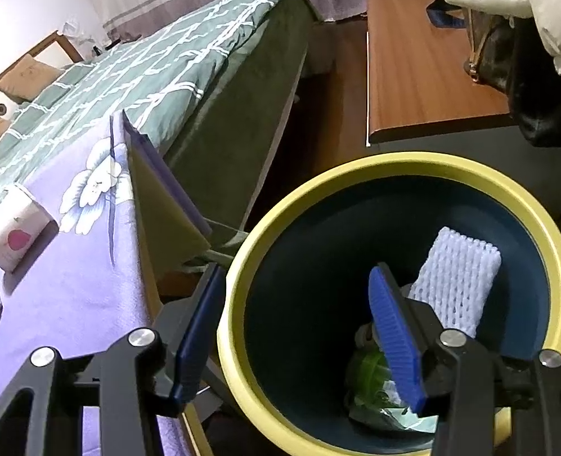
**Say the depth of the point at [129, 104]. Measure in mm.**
~1008 mm

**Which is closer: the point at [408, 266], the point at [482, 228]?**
the point at [482, 228]

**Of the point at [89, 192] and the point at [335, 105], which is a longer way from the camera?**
the point at [335, 105]

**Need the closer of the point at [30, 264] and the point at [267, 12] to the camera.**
the point at [30, 264]

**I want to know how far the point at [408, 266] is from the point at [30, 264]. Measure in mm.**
~378 mm

